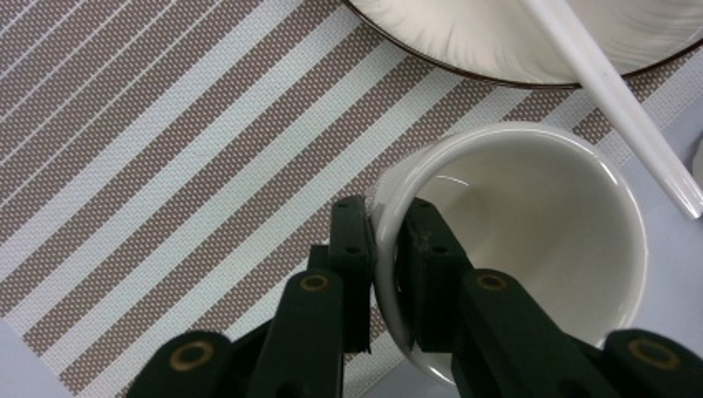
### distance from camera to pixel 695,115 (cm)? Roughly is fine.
Somewhere near 15 cm.

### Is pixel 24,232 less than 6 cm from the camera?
no

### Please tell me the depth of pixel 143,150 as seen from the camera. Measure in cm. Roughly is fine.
Roughly 15 cm from the viewpoint.

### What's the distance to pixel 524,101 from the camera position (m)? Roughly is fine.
About 0.15 m.

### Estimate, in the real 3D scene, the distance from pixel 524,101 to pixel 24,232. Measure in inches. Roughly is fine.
Looks like 9 in.

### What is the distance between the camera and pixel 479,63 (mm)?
Its depth is about 130 mm.

